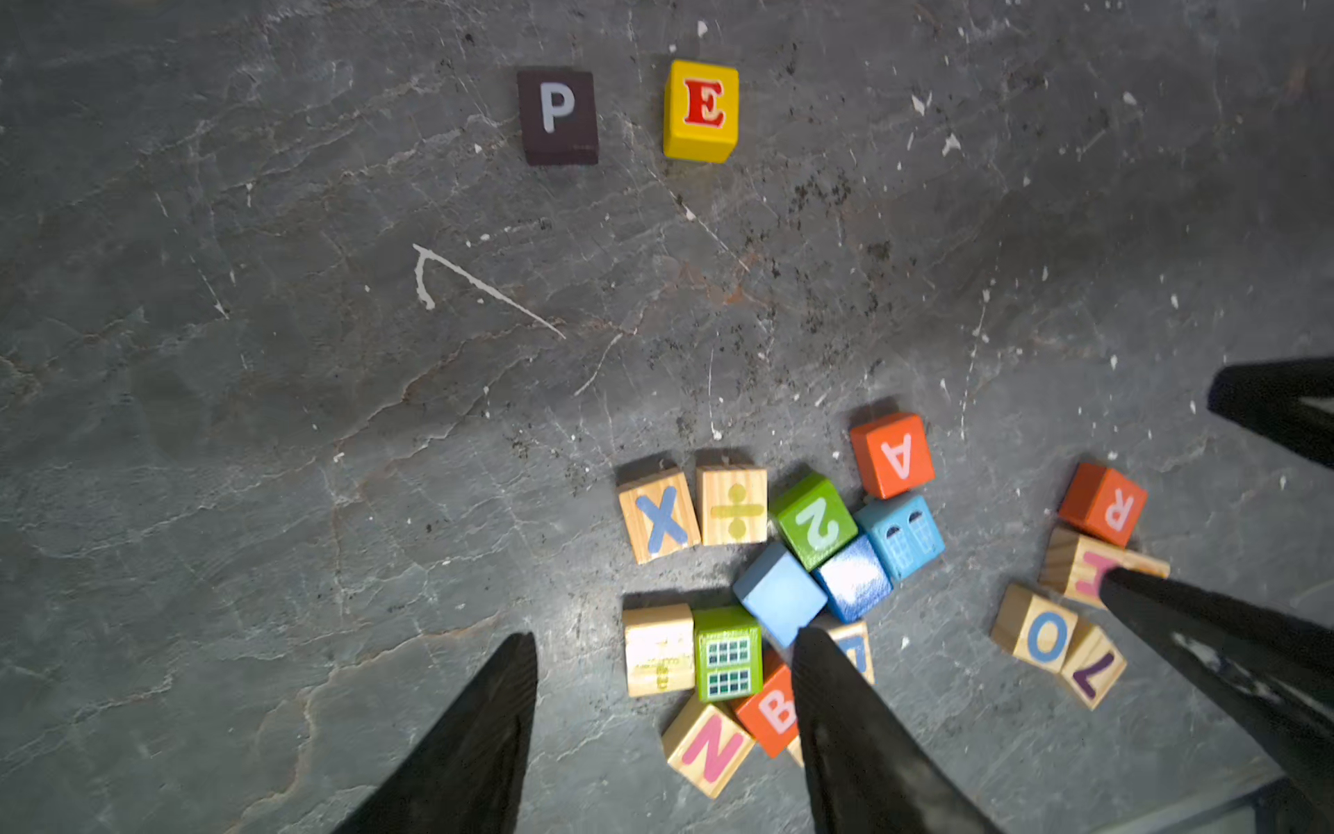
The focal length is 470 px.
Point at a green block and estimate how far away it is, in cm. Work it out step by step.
Pixel: (817, 525)
Edge pixels: (790, 489), (837, 551)
Apparent size = √((837 − 790)² + (551 − 489)²) = 78 px
Physical size ≈ 3.3 cm
Distance = focal length × physical size / apparent size = 470 × 3.3 / 78 = 19.9 cm
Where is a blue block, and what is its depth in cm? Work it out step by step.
Pixel: (780, 595)
Edge pixels: (755, 617), (805, 571)
Apparent size = √((805 − 755)² + (617 − 571)²) = 68 px
Physical size ≈ 2.9 cm
Distance = focal length × physical size / apparent size = 470 × 2.9 / 68 = 20.0 cm
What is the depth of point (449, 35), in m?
0.194
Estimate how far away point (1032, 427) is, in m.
0.241
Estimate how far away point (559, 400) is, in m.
0.204
